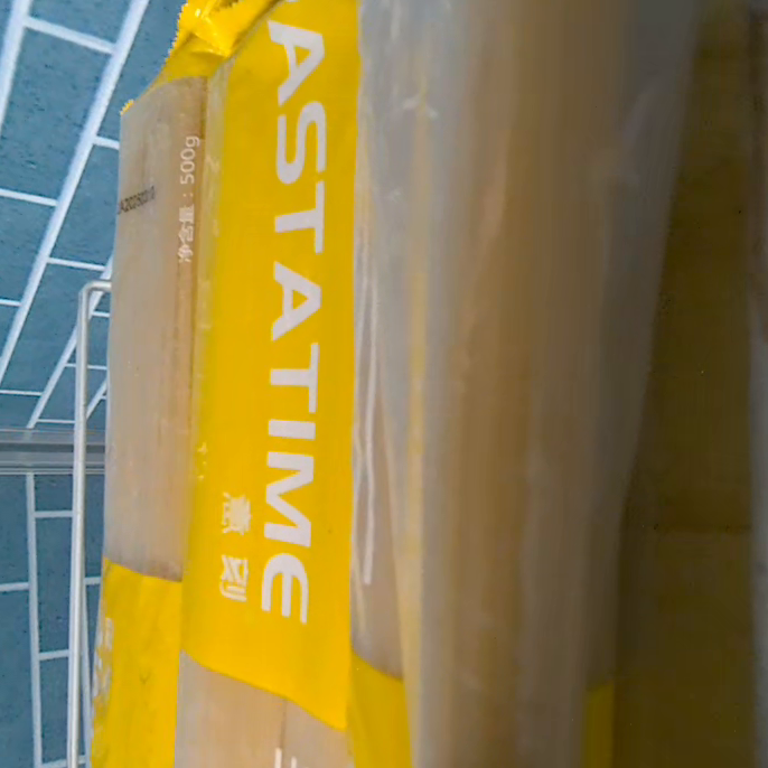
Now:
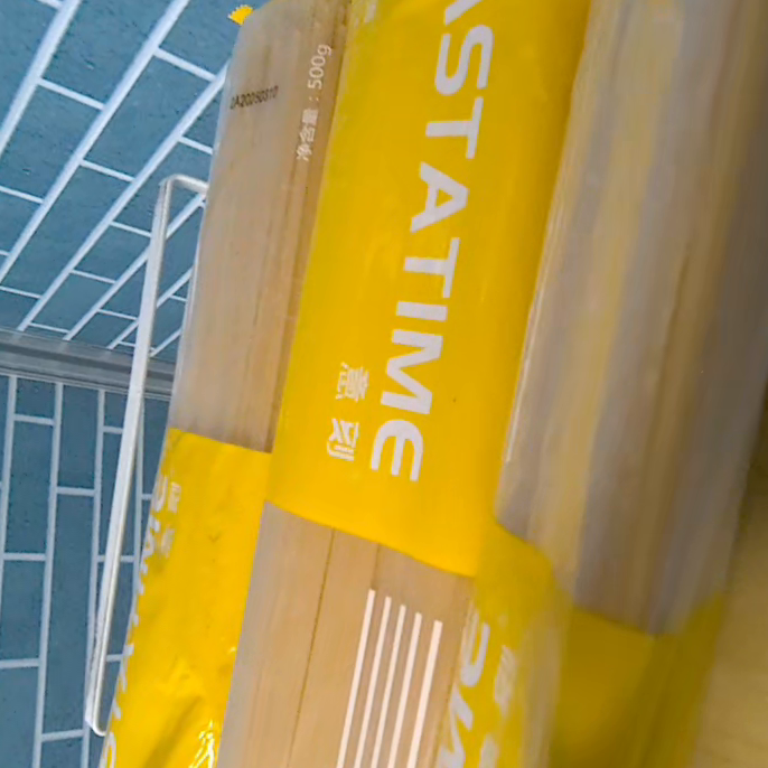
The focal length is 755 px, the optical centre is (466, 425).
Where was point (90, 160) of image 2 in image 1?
[56, 257]
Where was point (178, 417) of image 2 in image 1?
[113, 549]
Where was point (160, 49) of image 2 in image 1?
[99, 137]
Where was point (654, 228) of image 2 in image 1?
[444, 401]
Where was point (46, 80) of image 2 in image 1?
out of view
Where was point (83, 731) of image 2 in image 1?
out of view
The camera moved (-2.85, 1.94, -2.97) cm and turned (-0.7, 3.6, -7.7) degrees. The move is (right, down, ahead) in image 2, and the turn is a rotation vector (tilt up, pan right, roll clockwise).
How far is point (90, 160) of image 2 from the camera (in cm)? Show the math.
In image 1: (56, 257)
Lens distortion: small, but non-square pixels can throw off triangulation
Depth by eye ≈ 48.9 cm
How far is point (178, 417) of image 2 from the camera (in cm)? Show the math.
In image 1: (113, 549)
Lens distortion: small, but non-square pixels can throw off triangulation
Depth by eye ≈ 25.1 cm
